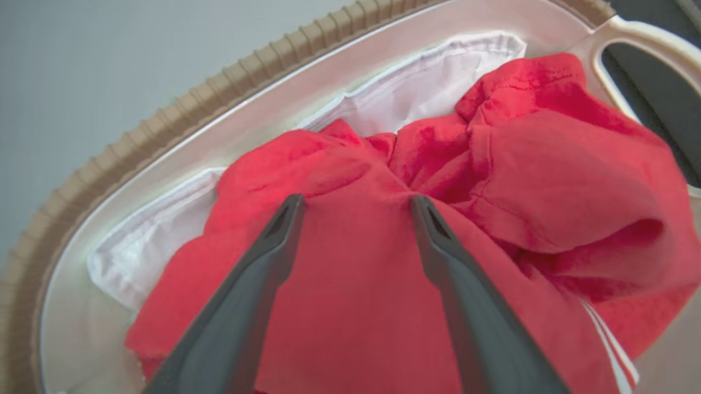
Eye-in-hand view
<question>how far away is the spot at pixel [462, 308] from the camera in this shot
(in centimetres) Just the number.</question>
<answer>6.5</answer>
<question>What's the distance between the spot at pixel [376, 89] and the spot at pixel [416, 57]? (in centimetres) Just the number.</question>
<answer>3.0</answer>
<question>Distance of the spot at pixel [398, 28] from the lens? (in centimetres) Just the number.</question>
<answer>12.8</answer>
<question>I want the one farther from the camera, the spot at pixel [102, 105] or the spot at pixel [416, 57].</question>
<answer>spot at pixel [102, 105]</answer>
